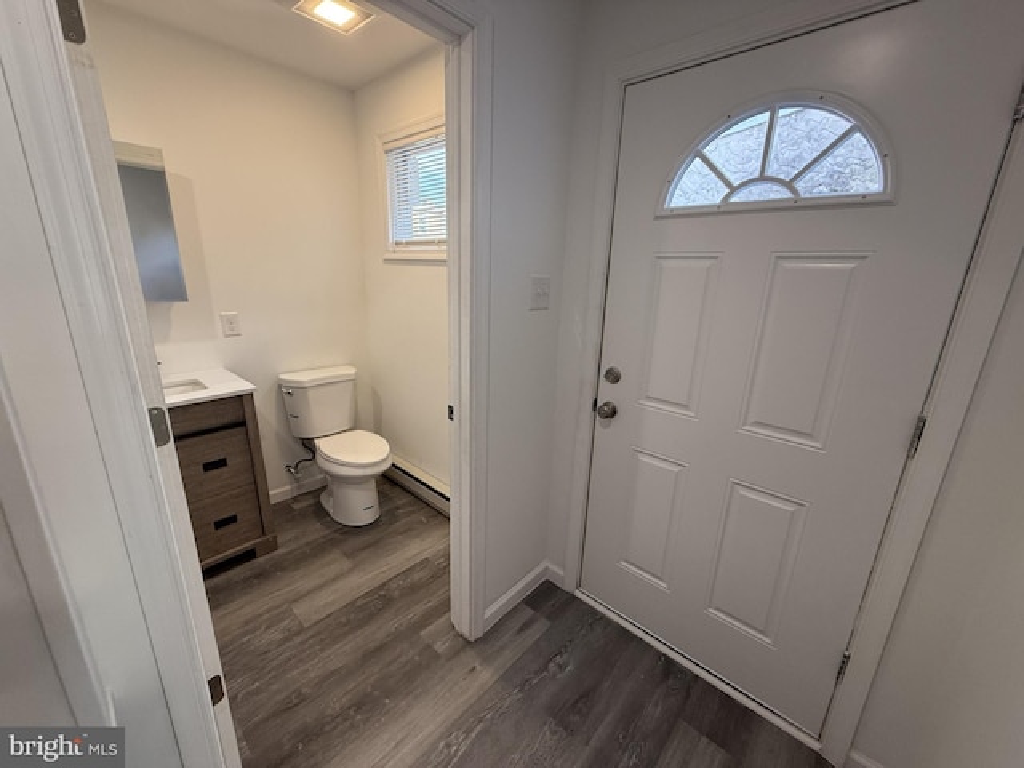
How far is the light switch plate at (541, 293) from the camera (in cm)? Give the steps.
Edges: (541, 275), (539, 310)
Real size ≈ 12.8 cm
Size in pixels = √((541 − 539)² + (310 − 275)²) = 35 px
Focal length ≈ 410 px
Depth = focal length × real size / size in pixels = 410 × 12.8 / 35 = 149.9 cm
